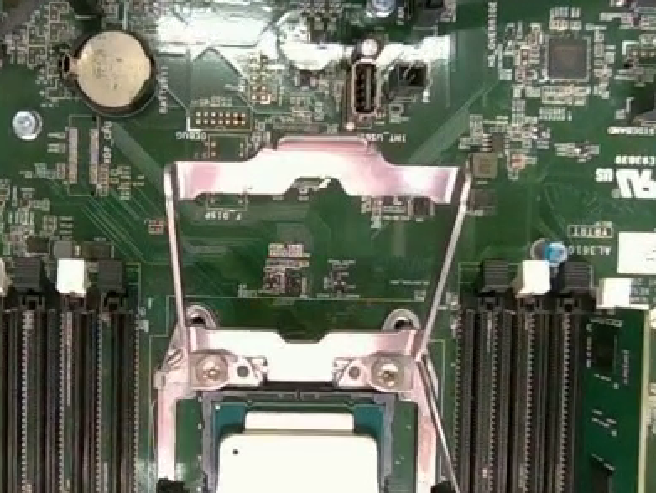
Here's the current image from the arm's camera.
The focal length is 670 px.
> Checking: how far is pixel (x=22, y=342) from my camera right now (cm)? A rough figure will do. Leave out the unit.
17
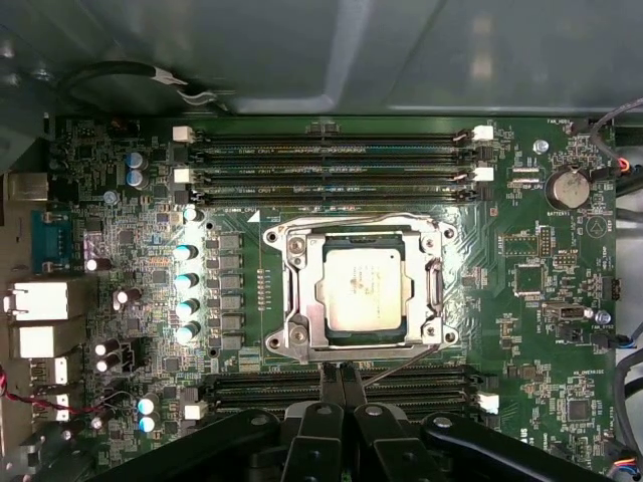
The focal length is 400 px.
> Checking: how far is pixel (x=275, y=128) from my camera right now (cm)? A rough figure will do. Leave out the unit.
21
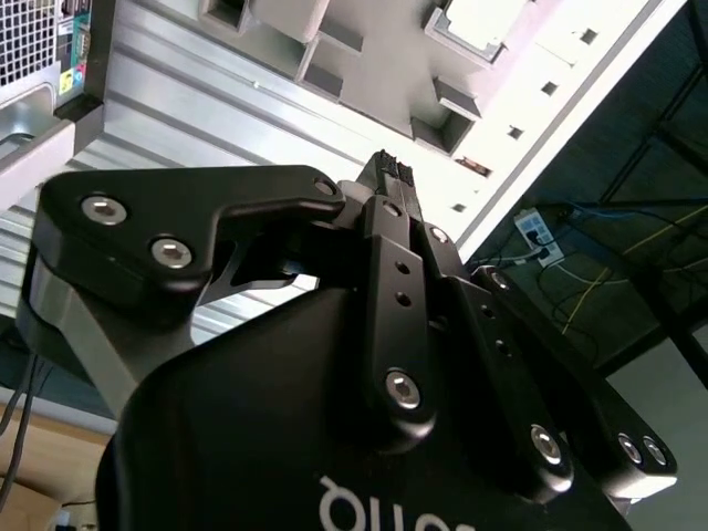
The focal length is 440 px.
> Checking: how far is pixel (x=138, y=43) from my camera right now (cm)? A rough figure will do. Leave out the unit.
32
